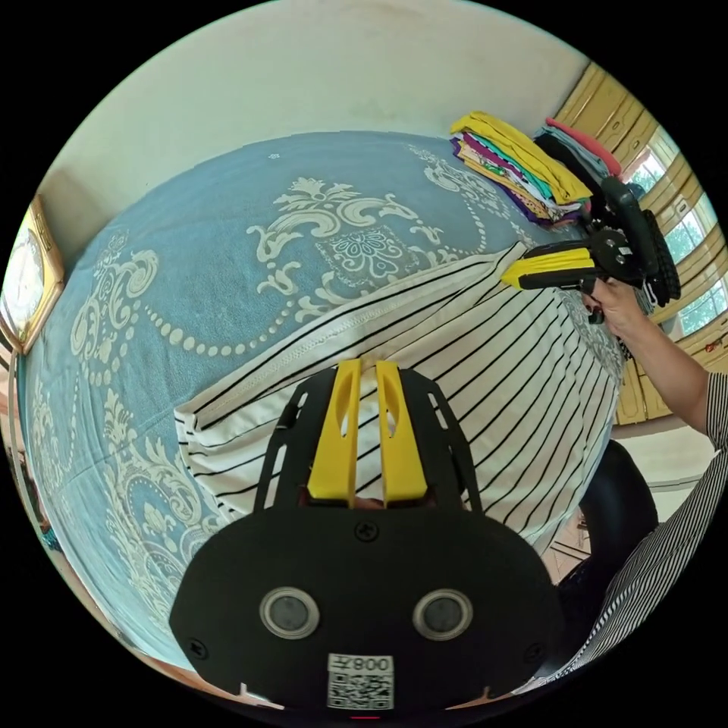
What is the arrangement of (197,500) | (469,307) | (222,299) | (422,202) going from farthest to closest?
(422,202)
(469,307)
(222,299)
(197,500)

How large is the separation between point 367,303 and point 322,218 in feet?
0.700

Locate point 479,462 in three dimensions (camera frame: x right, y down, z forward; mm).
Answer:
(152, 123, 247)

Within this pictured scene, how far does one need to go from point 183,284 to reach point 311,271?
22.4 cm

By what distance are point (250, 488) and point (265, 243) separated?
0.363m

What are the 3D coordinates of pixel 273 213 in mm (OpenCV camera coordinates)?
(-177, -297, 315)

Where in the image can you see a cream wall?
(304,67)

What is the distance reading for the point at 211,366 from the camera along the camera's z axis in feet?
0.792

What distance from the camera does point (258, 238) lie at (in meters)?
0.298

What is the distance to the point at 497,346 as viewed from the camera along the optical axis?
0.294 m

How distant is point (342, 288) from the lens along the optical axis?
0.298 metres

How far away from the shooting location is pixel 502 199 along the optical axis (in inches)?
19.98

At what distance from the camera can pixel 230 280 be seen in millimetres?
273

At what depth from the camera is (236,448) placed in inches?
8.08

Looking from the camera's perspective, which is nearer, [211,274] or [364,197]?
[211,274]

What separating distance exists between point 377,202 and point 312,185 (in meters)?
0.151

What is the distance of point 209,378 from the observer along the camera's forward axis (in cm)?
23.7

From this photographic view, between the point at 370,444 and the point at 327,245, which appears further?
the point at 327,245
